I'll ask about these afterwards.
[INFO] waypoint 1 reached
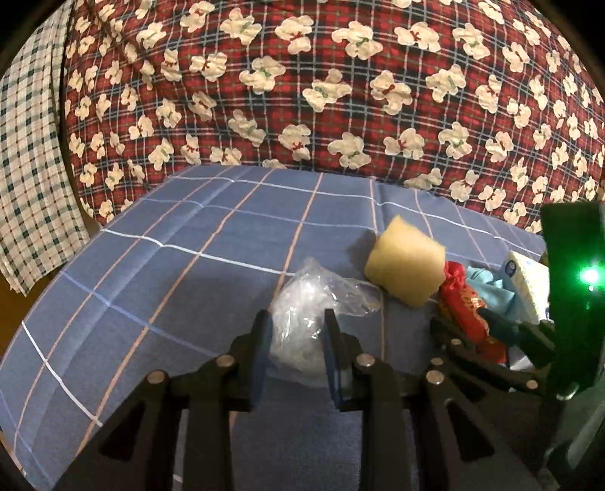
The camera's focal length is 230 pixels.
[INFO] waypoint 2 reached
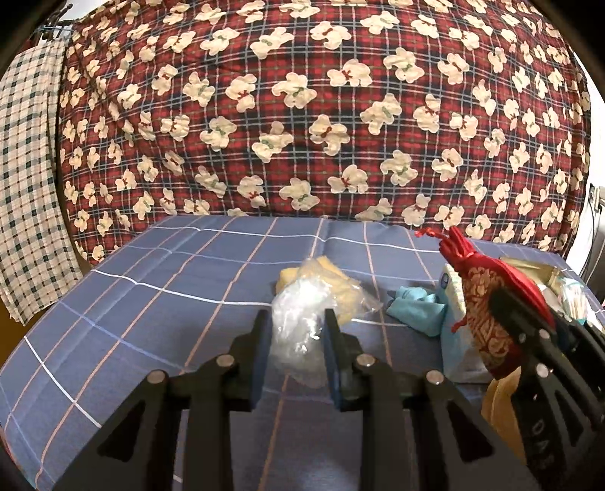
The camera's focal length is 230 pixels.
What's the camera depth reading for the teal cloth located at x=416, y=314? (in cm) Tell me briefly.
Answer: Close to 20.9 cm.
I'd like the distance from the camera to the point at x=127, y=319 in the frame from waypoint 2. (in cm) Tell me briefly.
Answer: I'd say 20.7 cm.
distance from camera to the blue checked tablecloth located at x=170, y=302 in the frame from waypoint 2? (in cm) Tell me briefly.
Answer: 24.0 cm from the camera.
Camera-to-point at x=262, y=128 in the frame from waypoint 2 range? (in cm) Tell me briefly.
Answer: Maybe 36.8 cm.
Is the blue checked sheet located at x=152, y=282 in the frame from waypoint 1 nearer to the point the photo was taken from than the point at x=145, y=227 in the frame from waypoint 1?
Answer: Yes.
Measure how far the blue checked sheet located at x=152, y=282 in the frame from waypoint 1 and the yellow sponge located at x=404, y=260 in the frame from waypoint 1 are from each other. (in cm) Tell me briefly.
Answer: ~22.1 cm
